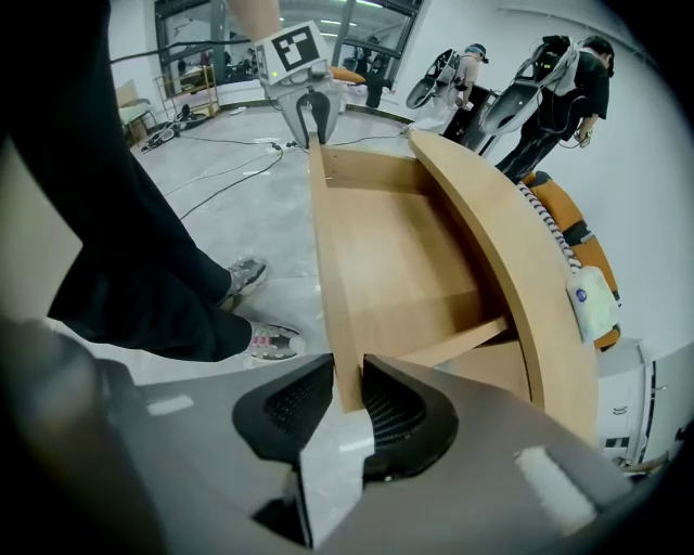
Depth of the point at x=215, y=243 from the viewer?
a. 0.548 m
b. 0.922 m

a

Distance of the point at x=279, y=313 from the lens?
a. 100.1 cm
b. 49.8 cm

b

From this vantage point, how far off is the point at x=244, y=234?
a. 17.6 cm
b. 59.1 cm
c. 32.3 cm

b

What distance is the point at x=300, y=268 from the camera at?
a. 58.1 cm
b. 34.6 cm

a

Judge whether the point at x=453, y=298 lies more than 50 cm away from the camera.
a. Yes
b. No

b

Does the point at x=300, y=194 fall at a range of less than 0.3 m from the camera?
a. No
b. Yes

a

